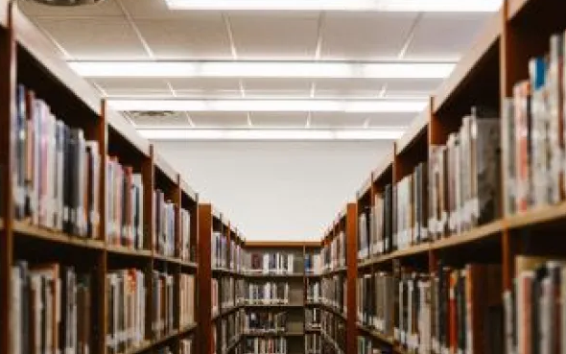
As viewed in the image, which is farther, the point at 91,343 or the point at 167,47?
the point at 167,47

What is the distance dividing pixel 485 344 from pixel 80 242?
1.22 m

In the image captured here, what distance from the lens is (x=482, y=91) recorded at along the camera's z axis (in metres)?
2.87

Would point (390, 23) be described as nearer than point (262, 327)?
Yes

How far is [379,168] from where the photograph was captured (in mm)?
4799

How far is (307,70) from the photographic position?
803 cm

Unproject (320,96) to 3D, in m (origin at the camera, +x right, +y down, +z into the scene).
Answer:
(0.38, -0.82, 9.20)

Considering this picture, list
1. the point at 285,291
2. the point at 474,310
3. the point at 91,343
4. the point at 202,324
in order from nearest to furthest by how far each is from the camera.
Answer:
the point at 474,310, the point at 91,343, the point at 202,324, the point at 285,291

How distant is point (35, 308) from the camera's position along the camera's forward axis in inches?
89.0

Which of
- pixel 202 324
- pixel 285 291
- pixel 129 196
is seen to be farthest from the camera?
pixel 285 291

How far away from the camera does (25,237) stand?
7.45ft

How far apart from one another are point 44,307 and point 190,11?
4.36m

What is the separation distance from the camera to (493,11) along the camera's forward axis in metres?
6.39

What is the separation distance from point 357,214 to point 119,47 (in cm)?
249

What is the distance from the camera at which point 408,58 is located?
767 cm

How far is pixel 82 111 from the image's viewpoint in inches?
122

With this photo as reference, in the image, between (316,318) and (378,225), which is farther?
(316,318)

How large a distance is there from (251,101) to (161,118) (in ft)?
4.84

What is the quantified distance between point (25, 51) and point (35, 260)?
1.19m

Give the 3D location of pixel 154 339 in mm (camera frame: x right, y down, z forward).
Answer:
(-596, 755, 4227)

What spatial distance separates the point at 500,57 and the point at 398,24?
14.9 ft

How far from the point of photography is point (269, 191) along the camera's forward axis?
1192cm

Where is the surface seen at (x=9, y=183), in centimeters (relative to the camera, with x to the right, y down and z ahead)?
(-61, 1, 202)
